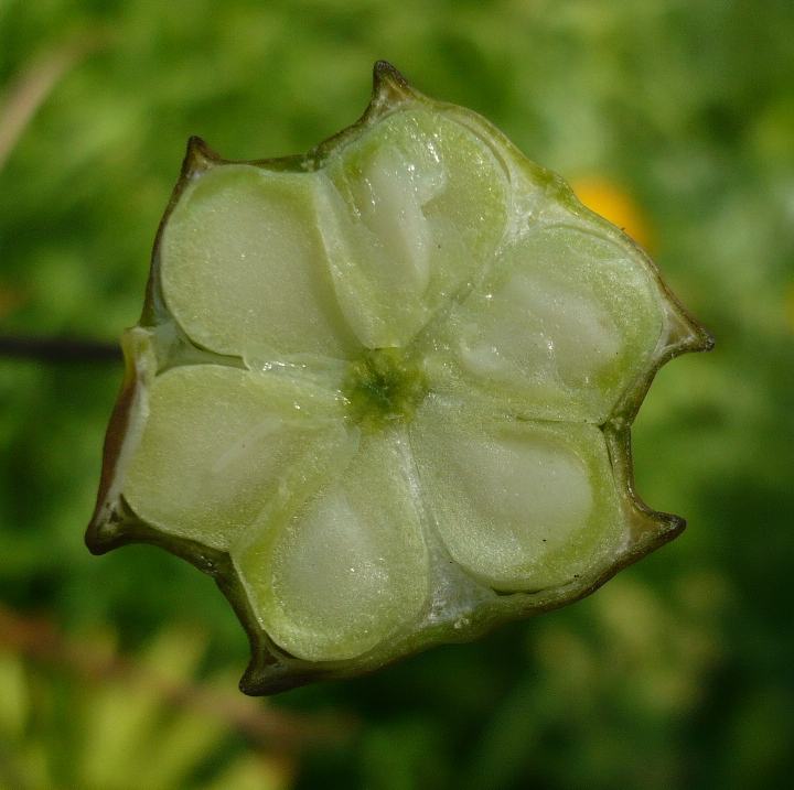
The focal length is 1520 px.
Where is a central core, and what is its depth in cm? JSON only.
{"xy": [385, 387], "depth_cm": 4.7}
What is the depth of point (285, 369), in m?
0.047
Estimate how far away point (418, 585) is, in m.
0.047
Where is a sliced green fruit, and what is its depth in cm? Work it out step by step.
Position in the image: (387, 390)
Edges: (202, 566), (577, 205)
Span in the image = sqrt((577 - 202)**2 + (566 - 205)**2) = 521 px
Physical span ~ 1.6 cm
Depth = focal length * physical span / span in the image = 1520 * 1.6 / 521 = 4.7 cm
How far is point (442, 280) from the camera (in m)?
0.047
